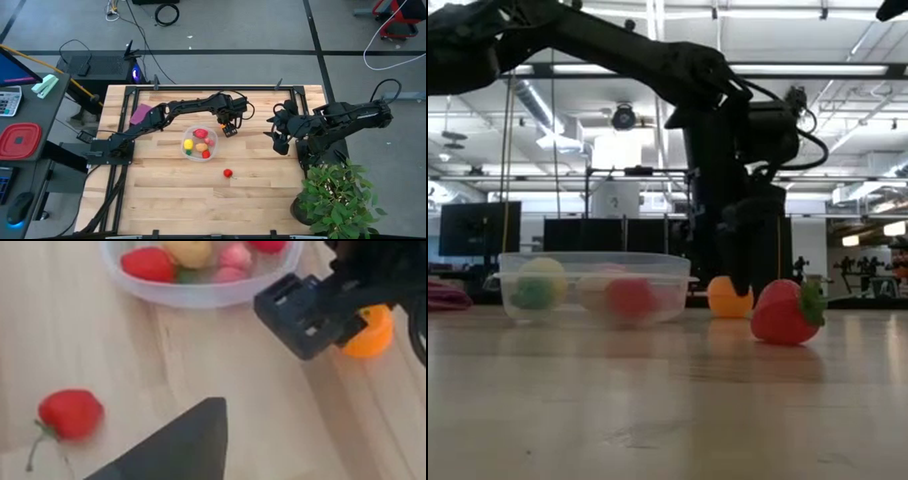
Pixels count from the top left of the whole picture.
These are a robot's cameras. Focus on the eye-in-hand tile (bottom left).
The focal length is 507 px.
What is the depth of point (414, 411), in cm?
43.2
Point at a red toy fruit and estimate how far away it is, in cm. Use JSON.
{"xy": [70, 413], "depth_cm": 37.1}
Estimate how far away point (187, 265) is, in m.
0.44
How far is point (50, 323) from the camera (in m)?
0.43
